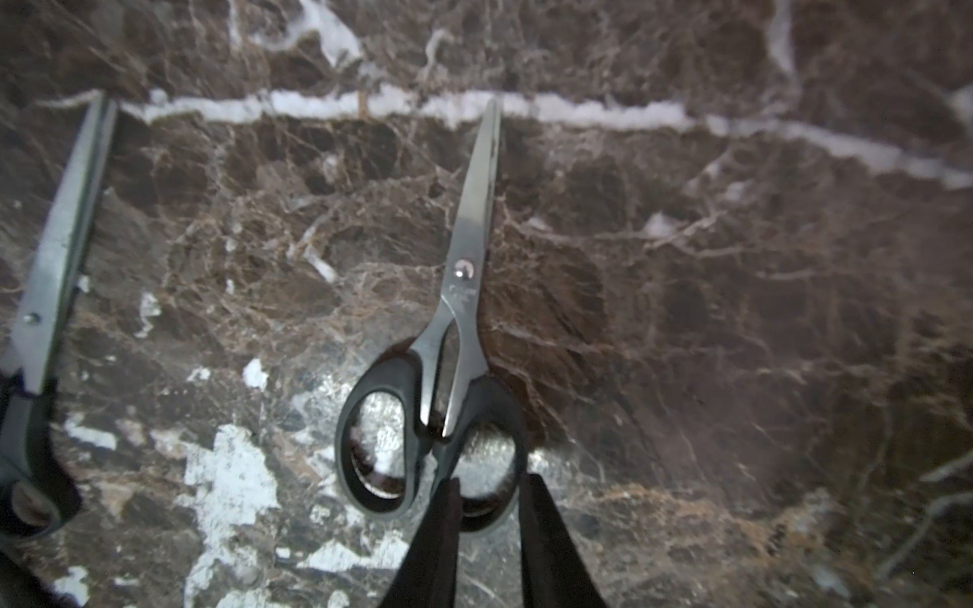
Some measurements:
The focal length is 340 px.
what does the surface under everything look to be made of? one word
Marble
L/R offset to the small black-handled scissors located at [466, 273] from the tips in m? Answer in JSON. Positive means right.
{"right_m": -0.005}
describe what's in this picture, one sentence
Two pairs of black-handled scissors lie on a brown marble-look surface with white veins, one near the centre and one partly cut off at the left edge, with dark gripper fingers at the bottom.
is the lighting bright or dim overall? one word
Dim
